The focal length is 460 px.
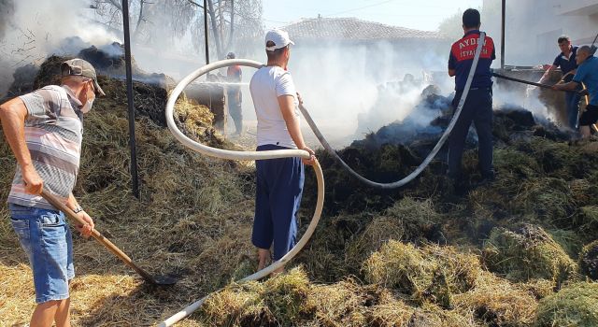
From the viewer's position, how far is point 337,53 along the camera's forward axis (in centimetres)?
3522

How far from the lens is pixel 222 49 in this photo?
75.3 ft

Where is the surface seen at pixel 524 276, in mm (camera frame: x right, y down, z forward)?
(1706, 851, 3504)

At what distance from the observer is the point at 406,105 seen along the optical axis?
40.4 ft

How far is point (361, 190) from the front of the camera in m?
4.97

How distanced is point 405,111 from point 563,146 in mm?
6068

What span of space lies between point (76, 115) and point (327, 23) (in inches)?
1624

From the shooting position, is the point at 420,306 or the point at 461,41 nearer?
the point at 420,306

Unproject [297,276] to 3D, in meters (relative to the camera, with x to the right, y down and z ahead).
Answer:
(-0.01, 0.81, 3.35)

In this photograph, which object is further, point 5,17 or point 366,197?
point 5,17

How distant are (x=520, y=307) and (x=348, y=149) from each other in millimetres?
2967

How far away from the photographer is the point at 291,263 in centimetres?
383

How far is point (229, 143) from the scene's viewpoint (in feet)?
24.1

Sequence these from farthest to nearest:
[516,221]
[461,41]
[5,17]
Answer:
1. [5,17]
2. [461,41]
3. [516,221]

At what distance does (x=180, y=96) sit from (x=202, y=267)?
144 inches

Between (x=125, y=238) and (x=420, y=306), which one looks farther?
(x=125, y=238)

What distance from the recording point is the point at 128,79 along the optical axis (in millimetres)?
5363

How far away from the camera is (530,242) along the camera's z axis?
368cm

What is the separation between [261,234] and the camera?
11.9 ft

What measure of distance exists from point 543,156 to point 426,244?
2.60 metres

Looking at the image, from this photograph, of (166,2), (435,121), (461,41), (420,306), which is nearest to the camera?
(420,306)

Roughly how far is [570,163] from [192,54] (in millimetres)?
25402

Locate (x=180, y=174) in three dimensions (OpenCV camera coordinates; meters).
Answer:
(-1.50, 0.14, 5.88)
